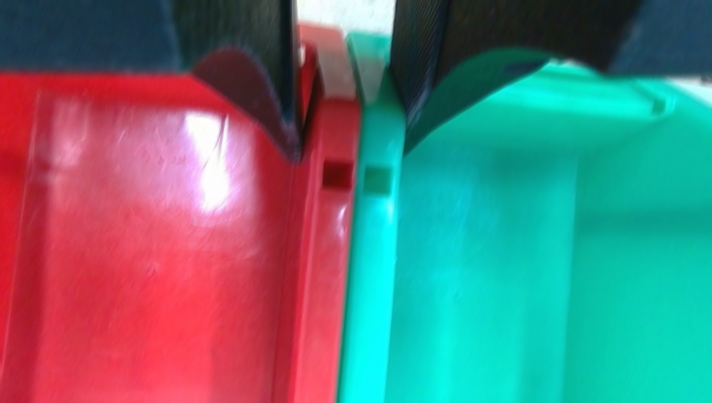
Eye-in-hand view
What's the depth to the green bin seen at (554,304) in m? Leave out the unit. 0.197
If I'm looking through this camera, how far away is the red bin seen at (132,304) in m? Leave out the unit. 0.164
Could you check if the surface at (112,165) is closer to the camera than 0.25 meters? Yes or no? Yes.
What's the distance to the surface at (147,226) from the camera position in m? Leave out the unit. 0.167
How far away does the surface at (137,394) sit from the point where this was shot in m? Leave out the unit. 0.162
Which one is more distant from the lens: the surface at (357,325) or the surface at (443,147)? surface at (443,147)
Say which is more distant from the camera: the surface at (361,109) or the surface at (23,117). surface at (23,117)
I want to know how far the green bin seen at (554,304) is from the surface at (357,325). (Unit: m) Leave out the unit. 0.126
